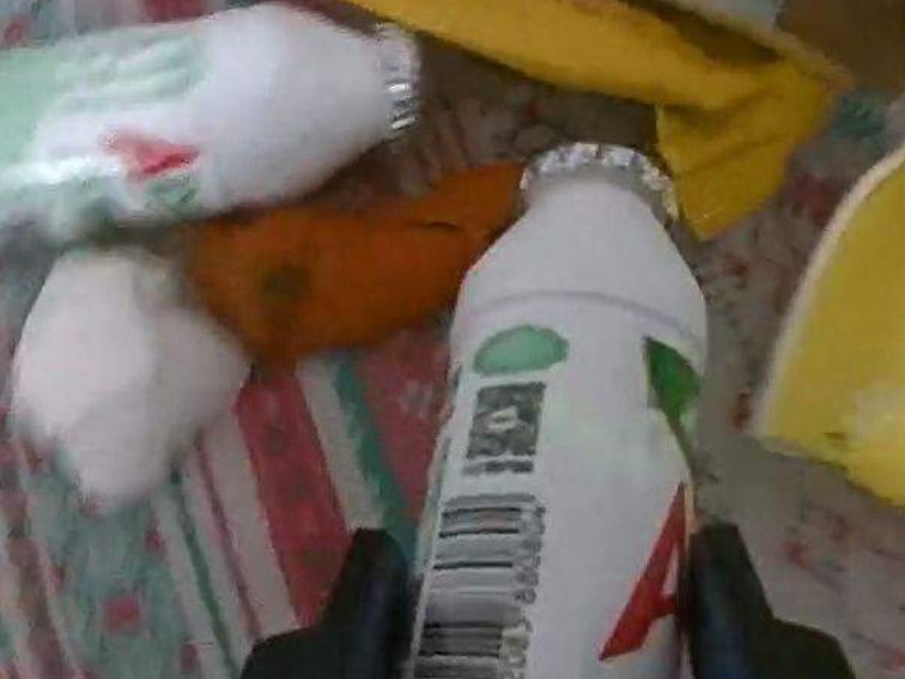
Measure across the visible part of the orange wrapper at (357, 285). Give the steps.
True size ≈ 2.9 cm
Edges: (338, 195), (371, 347)
Size in pixels = √((371 - 338)² + (347 - 195)²) = 156 px
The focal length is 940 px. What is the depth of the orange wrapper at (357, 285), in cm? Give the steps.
Depth = focal length · true size / size in pixels = 940 · 2.9 / 156 = 17.5 cm
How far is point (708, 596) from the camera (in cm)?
10.3
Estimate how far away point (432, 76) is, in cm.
19.9
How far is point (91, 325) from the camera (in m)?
0.147
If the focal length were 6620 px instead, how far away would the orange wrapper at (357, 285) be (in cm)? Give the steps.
Depth = focal length · true size / size in pixels = 6620 · 2.9 / 156 = 123.1 cm
